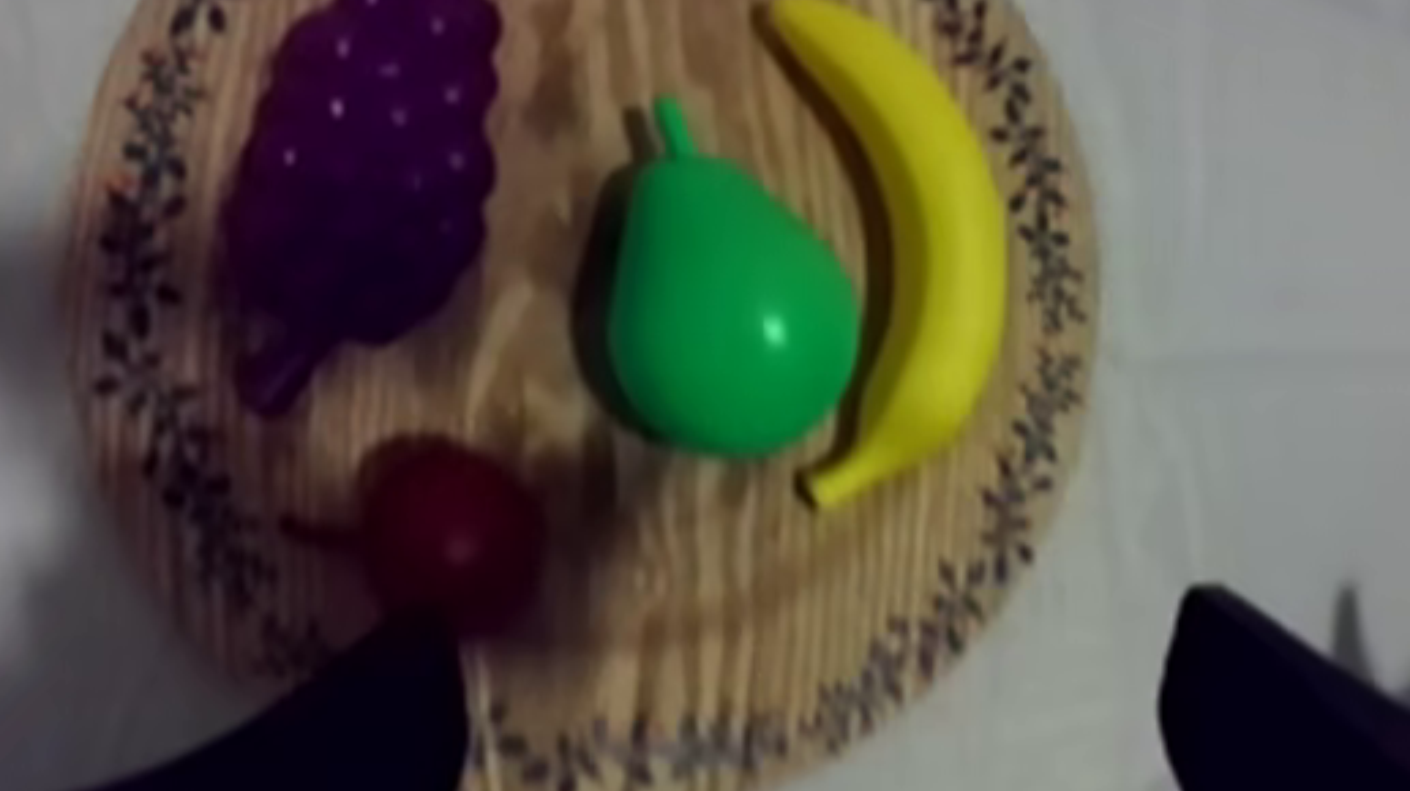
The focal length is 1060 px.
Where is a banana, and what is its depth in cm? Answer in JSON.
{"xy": [915, 219], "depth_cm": 31.4}
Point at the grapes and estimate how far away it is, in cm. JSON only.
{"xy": [355, 148], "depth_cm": 22.7}
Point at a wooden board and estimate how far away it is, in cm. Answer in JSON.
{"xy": [576, 4], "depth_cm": 30.1}
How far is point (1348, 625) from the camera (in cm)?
45.2
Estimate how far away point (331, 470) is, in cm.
27.1
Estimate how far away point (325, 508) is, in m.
0.269
